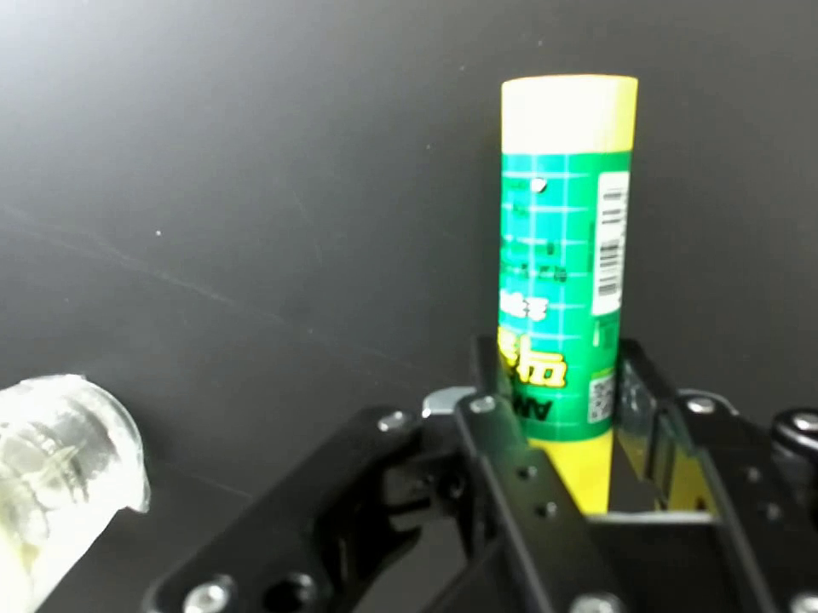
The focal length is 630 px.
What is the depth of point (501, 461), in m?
0.101
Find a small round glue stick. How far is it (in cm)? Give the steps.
Location: (562, 263)
Edge pixels: (499, 289), (622, 295)
Apparent size = sqrt((622 - 499)^2 + (295 - 289)^2) = 123 px
Physical size: about 3.0 cm
Depth = focal length * physical size / apparent size = 630 * 3.0 / 123 = 15.4 cm
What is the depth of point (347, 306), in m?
0.189
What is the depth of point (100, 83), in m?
0.174
